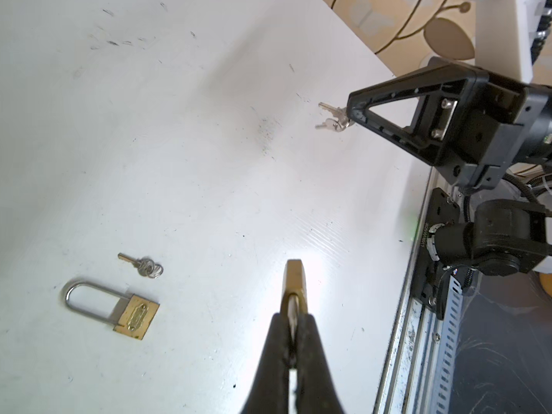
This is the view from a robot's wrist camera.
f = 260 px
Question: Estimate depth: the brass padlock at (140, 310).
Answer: 23.4 centimetres

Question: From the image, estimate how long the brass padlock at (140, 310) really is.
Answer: 7.4 centimetres

